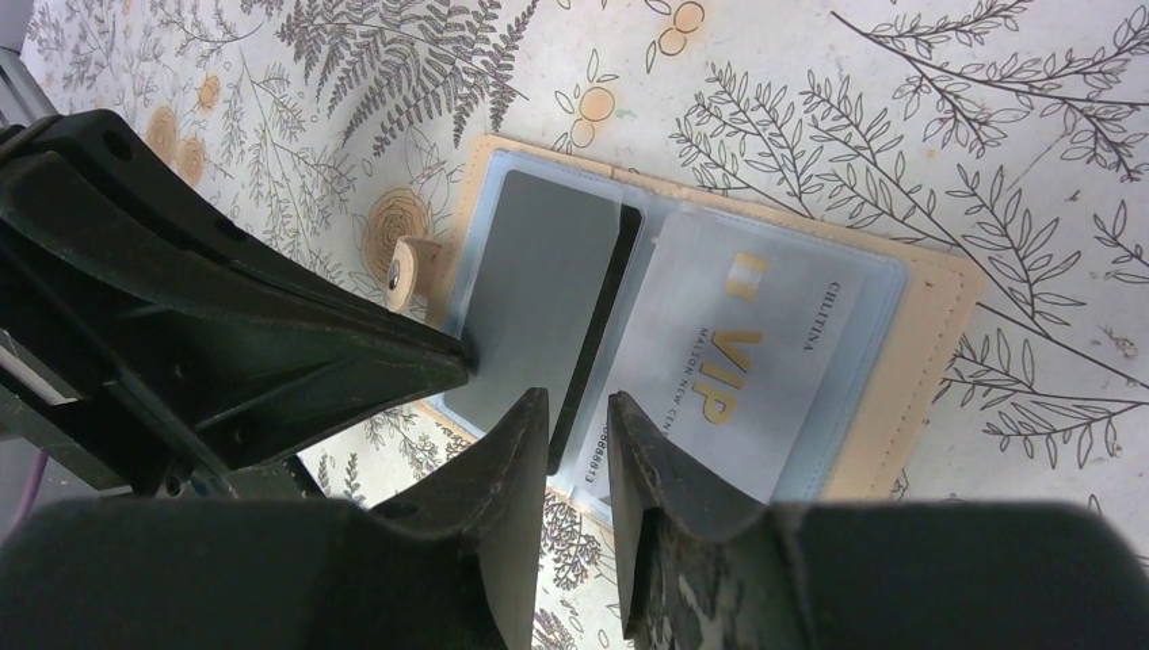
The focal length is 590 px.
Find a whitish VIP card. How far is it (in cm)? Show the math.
Position in the image: (744, 305)
Endpoints: (622, 337), (809, 406)
Size in pixels = √((809 - 622)² + (406 - 337)²) = 199 px
Actual size ≈ 5.4 cm
Depth = focal length × actual size / size in pixels = 590 × 5.4 / 199 = 16.0 cm
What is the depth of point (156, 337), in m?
0.16
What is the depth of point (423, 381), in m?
0.19
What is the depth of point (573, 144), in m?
0.19
